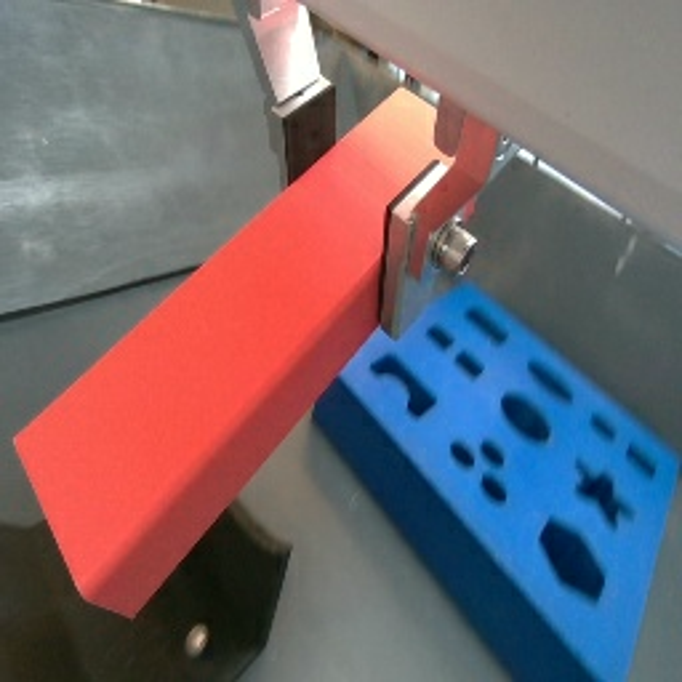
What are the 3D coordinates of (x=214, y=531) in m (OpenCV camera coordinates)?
(-0.065, 0.078, 0.226)

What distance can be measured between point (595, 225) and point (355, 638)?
1.391 ft

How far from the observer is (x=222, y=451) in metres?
0.110

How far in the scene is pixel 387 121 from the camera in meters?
0.158

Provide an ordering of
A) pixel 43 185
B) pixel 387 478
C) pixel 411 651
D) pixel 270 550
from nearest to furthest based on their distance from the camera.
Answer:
pixel 270 550
pixel 411 651
pixel 387 478
pixel 43 185

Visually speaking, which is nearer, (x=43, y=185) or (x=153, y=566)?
(x=153, y=566)

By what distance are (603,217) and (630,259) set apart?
0.045 metres

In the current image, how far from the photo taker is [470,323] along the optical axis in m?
0.414

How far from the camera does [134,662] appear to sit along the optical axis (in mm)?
204

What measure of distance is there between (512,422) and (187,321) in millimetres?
325

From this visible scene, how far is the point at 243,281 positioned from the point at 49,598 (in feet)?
0.592

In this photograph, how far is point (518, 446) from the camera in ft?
1.036

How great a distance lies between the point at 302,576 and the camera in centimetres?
26.2

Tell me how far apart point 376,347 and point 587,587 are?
19.1 cm

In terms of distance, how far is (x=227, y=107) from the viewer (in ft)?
1.570

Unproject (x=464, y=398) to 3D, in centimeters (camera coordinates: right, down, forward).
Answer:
(10.6, 3.5, 33.6)

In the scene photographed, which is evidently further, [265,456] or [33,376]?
[33,376]

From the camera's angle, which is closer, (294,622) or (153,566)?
(153,566)

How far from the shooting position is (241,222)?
1.546 feet

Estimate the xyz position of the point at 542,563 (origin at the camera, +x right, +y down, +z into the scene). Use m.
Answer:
(0.128, 0.103, 0.253)

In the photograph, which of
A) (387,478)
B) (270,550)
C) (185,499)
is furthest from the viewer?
(387,478)

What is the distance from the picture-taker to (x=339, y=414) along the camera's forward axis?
32.1cm

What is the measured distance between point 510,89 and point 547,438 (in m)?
0.321
